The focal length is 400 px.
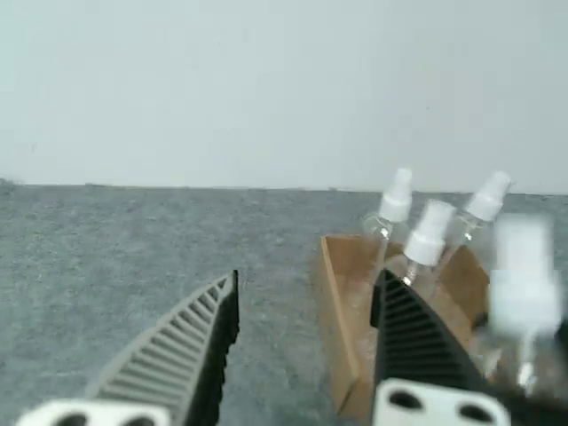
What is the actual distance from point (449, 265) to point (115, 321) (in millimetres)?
324

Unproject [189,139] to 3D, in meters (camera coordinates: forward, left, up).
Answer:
(0.479, 0.111, 0.090)

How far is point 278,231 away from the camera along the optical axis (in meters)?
0.463

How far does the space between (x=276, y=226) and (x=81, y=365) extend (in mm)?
244

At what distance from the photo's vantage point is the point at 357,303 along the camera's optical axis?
382mm

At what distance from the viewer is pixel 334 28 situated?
43.2 cm

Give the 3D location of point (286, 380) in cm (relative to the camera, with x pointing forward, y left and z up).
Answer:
(30.8, -0.3, -12.7)

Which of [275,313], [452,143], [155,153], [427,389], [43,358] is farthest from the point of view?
[452,143]

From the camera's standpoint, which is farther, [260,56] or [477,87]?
[477,87]

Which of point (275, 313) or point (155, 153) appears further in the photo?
point (155, 153)

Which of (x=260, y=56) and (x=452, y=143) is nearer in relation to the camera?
(x=260, y=56)

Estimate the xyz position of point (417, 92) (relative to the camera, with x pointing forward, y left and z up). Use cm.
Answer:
(49.5, -16.7, 15.0)

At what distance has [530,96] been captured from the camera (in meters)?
0.526

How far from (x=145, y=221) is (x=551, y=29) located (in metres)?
0.525

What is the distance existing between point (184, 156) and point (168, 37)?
0.136 m

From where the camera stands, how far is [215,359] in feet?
0.313

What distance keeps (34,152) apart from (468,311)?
0.491 metres

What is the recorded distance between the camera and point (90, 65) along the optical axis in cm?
41.2

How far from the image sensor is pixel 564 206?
0.612 metres

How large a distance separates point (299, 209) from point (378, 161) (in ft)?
0.441

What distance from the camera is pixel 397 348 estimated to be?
9.0 cm

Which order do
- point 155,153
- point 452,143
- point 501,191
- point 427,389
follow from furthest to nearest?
1. point 452,143
2. point 155,153
3. point 501,191
4. point 427,389

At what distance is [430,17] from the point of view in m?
0.442
